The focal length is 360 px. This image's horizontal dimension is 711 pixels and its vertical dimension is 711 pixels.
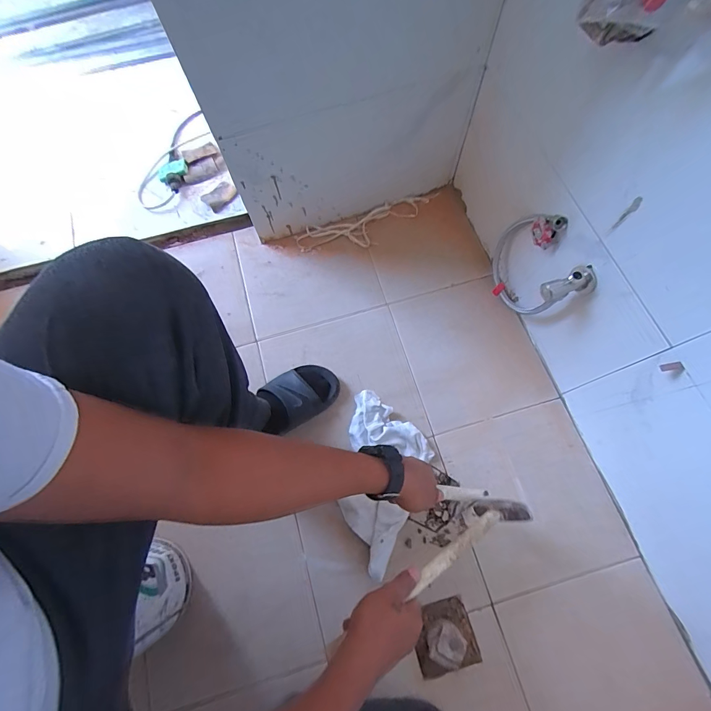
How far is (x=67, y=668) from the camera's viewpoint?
29.5 centimetres

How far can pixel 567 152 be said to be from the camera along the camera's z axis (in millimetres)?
550

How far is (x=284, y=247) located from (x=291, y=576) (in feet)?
2.294

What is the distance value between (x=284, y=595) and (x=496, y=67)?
1008 millimetres

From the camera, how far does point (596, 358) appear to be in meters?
0.609

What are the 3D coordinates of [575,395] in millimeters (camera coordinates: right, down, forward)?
(424, 78, 699)

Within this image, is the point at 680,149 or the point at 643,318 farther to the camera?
the point at 643,318

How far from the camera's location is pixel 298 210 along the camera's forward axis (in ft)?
2.674

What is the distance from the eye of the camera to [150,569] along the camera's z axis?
0.558m

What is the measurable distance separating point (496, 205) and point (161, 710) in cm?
113.4

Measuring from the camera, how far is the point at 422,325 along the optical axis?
0.786 meters

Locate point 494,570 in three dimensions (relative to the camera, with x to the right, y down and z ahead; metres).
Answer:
(0.252, 0.389, 0.655)

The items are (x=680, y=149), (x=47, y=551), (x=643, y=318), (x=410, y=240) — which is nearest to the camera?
(x=47, y=551)

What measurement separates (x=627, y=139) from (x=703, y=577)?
0.634m

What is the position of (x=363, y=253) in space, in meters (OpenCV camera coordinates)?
(0.018, -0.242, 0.863)

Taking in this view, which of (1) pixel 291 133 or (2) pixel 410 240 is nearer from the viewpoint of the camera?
(1) pixel 291 133

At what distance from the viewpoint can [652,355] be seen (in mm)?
496

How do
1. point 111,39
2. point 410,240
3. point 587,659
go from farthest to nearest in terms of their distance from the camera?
point 111,39 > point 410,240 > point 587,659

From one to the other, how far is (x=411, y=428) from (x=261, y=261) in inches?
20.48

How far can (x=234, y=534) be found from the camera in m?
0.670

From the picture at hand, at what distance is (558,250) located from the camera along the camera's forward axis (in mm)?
605

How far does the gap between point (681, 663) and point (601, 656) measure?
0.434ft

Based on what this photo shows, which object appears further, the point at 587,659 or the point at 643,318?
the point at 587,659
